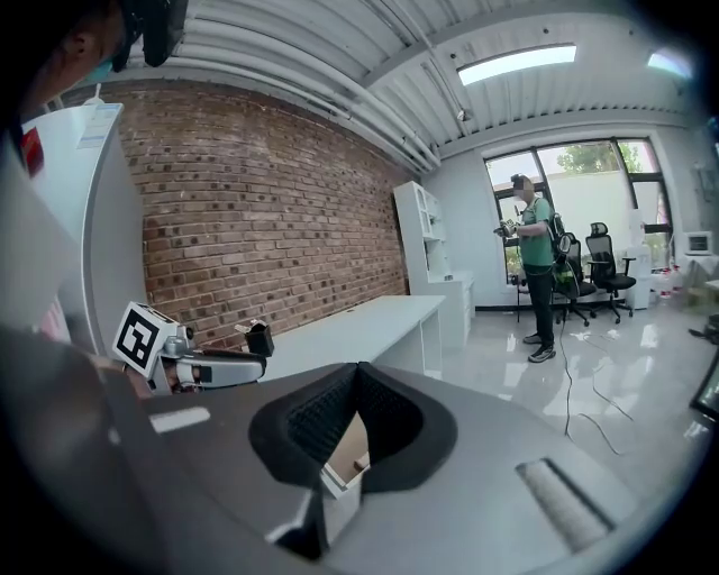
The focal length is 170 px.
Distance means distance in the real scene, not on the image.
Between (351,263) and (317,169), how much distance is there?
0.81 meters

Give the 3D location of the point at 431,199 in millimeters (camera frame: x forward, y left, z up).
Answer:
(2190, -1007, 1150)

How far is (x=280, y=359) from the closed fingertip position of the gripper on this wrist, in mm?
654

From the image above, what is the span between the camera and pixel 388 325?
84.9 cm

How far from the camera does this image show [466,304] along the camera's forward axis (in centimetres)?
171.7

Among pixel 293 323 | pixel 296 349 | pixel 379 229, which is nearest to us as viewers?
pixel 296 349

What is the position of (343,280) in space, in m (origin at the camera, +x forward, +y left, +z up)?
(1.311, 0.143, -0.004)

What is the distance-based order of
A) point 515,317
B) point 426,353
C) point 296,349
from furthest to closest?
point 515,317, point 426,353, point 296,349

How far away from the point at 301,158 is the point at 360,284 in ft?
3.62

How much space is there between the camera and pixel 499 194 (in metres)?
2.15

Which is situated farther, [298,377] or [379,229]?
[379,229]

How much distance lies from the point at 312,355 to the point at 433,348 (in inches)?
40.38

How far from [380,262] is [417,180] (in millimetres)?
2036

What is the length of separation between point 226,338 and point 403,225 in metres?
1.90

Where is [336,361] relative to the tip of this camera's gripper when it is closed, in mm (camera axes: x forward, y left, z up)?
(464, 83, -240)

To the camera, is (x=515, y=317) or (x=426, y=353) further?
(x=515, y=317)

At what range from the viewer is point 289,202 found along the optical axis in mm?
1004

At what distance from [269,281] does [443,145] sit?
10.886 feet

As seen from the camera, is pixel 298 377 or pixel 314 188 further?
pixel 314 188

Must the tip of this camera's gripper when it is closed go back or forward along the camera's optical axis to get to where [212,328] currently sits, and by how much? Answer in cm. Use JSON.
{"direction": "forward", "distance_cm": 55.3}

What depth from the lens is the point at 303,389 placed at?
0.227ft

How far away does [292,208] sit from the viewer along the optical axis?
1021 mm

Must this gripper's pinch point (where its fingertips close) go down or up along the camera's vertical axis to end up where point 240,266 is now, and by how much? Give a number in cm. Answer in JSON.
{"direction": "up", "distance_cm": 12.2}

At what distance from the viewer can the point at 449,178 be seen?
8.014 feet

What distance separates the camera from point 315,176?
3.785 ft

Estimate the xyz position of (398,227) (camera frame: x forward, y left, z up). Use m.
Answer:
(1.996, -0.449, 0.640)

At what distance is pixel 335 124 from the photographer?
4.376ft
